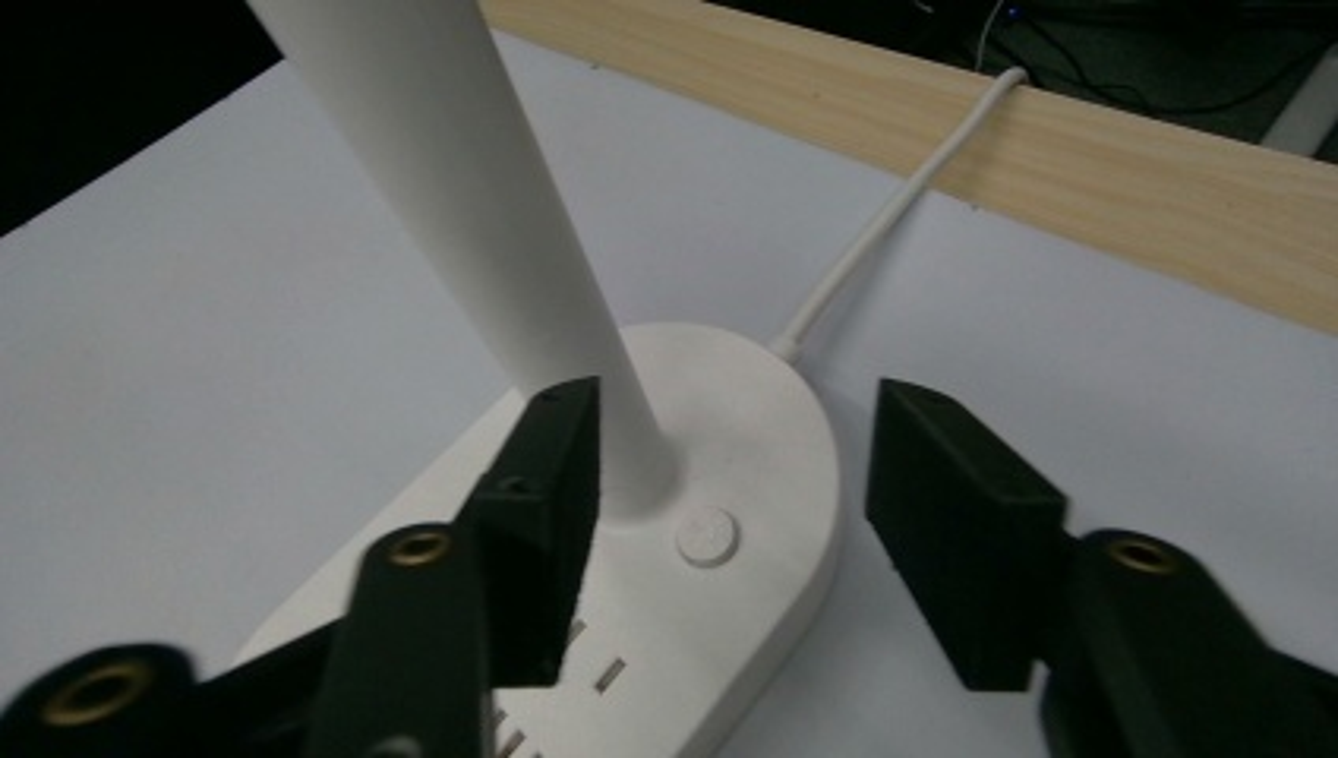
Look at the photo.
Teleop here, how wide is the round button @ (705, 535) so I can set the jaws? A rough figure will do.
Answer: 14 millimetres
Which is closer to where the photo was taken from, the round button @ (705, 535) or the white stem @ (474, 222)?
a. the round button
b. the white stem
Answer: b
